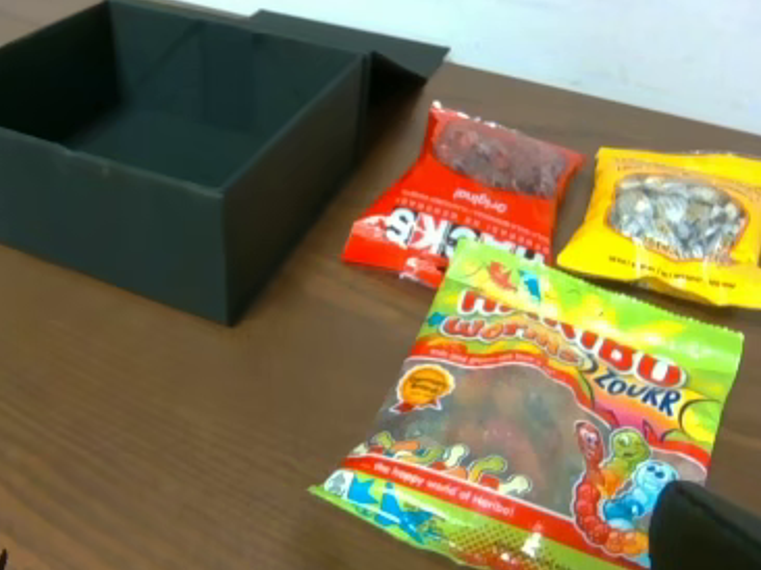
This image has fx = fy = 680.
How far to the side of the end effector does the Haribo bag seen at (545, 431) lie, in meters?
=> 0.095 m to the right.
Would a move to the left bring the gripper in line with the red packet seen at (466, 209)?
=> No
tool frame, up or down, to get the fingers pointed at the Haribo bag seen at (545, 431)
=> To aim directly at the Haribo bag seen at (545, 431), the end effector must shift, in its own frame, down.
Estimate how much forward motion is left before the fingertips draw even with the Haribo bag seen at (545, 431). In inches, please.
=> It's 6.1 in.
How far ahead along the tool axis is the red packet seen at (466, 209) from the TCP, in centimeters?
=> 29.4 cm forward.
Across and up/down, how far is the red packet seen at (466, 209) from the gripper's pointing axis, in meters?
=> Move 0.086 m to the right and 0.044 m down.
